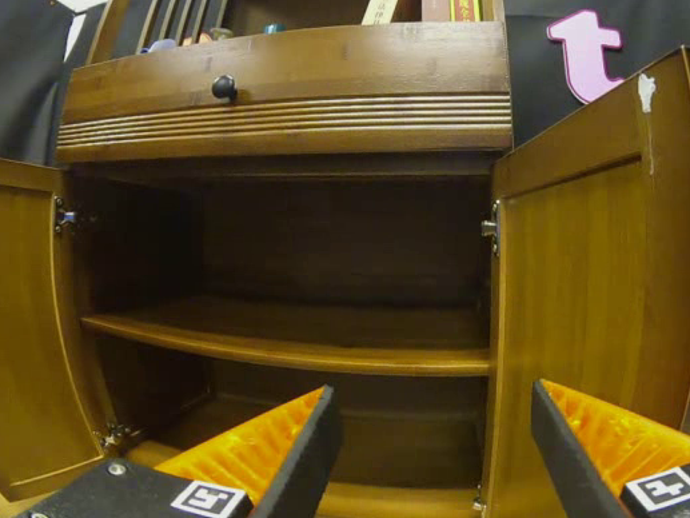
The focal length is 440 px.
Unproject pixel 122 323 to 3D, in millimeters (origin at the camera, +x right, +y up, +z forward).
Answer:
(-326, -118, 562)

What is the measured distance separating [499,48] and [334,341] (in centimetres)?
43.2

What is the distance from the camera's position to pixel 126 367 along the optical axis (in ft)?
2.222

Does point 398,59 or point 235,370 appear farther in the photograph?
point 235,370

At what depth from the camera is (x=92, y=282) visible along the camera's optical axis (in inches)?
23.10

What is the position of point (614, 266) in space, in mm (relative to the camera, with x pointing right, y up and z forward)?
(119, -8, 166)

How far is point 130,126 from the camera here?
44.2cm

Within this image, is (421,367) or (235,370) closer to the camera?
(421,367)

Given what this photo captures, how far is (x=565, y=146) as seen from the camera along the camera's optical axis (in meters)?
0.210

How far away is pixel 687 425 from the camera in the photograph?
0.105 m

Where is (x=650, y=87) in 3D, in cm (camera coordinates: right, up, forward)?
(11.3, 7.0, 11.8)

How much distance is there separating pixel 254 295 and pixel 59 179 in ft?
1.549

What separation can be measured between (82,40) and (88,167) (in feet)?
3.641

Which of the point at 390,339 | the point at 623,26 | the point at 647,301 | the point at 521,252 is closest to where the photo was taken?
the point at 647,301

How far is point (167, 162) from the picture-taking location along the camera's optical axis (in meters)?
0.444

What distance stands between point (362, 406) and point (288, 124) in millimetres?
720

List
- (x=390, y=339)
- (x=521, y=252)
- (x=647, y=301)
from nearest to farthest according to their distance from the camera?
(x=647, y=301), (x=521, y=252), (x=390, y=339)

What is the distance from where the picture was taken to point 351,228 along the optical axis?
83.7 centimetres

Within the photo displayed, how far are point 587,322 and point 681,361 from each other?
87 mm

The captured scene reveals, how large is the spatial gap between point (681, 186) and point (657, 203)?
1.6 centimetres

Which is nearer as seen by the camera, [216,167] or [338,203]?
[216,167]

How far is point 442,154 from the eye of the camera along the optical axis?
0.387m

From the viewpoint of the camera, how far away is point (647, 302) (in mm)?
134
